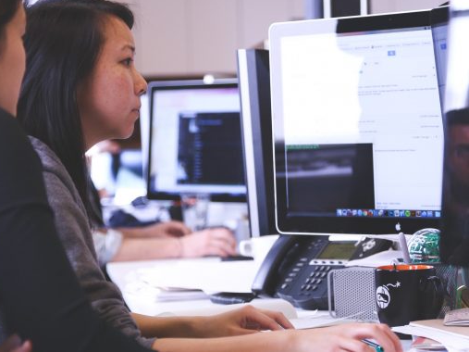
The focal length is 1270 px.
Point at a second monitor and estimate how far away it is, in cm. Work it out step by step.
Position in the image: (195, 141)
Edges: (189, 81), (200, 192)
Apparent span = sqrt((200 - 189)^2 + (192 - 81)^2) = 112 px
True span: about 31.9 cm
Depth = focal length * true span / apparent span = 1270 * 31.9 / 112 = 361.7 cm
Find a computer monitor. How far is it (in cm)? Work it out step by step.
Position in the image: (356, 125)
Edges: (352, 18), (360, 232)
Apparent span = sqrt((360 - 352)^2 + (232 - 18)^2) = 214 px
True span: about 39.0 cm
Depth = focal length * true span / apparent span = 1270 * 39.0 / 214 = 231.4 cm
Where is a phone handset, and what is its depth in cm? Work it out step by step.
Position in the image: (275, 265)
Edges: (257, 295), (291, 235)
Apparent span = sqrt((291 - 257)^2 + (295 - 235)^2) = 69 px
True span: about 13.3 cm
Depth = focal length * true span / apparent span = 1270 * 13.3 / 69 = 244.8 cm
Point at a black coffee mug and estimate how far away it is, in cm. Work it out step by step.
Position in the image: (407, 294)
Edges: (376, 295), (443, 291)
Apparent span = sqrt((443 - 376)^2 + (295 - 291)^2) = 67 px
True span: about 10.9 cm
Depth = focal length * true span / apparent span = 1270 * 10.9 / 67 = 206.6 cm
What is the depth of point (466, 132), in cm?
195.1
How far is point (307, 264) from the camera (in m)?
2.46
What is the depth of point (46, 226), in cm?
168.2
